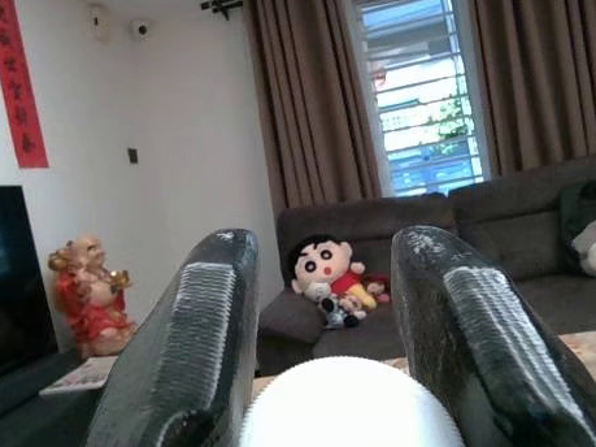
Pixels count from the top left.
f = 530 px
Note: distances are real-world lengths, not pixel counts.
Query: From point [482, 343], how far is point [351, 398]?
Result: 1.7 centimetres
Query: I need to know if point [455, 261] is closer than 10 centimetres to the camera.
Result: yes
Query: Straight-line distance, point [330, 443] to point [455, 261]?
Result: 3.1 centimetres
Query: For this image, determine the depth of point [353, 398].
Result: 6.6 centimetres
